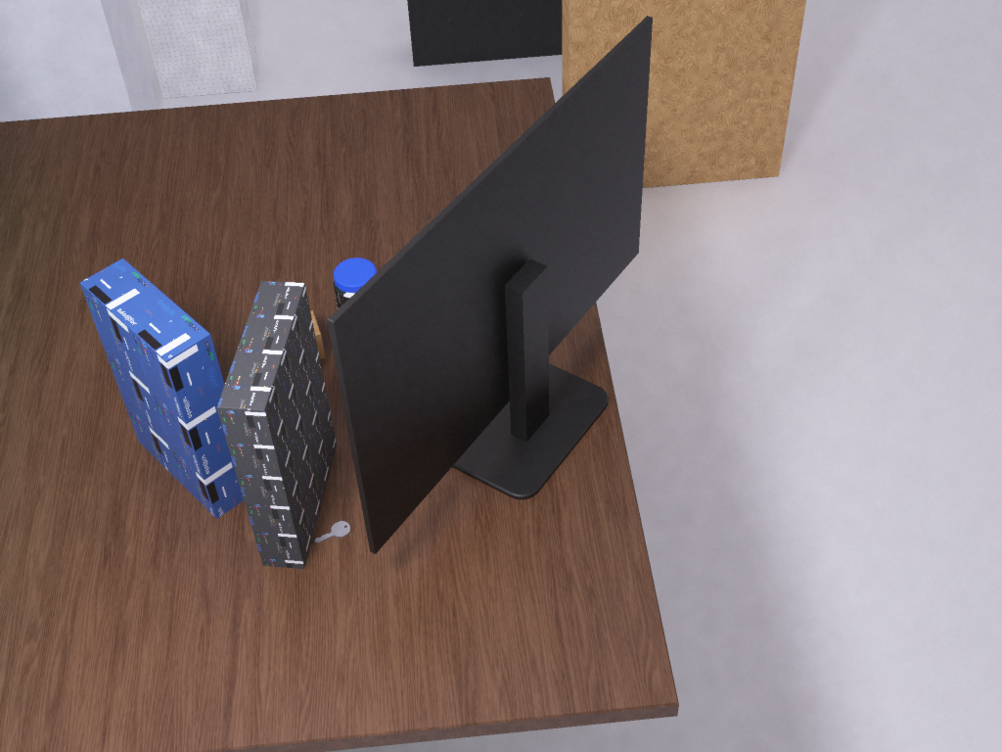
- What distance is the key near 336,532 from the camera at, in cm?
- Estimated at 162 cm.
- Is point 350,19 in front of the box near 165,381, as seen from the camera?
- No.
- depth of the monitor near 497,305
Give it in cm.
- Somewhere near 153 cm.
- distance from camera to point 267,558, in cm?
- 158 cm.
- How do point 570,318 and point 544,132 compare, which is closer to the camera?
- Closer: point 544,132
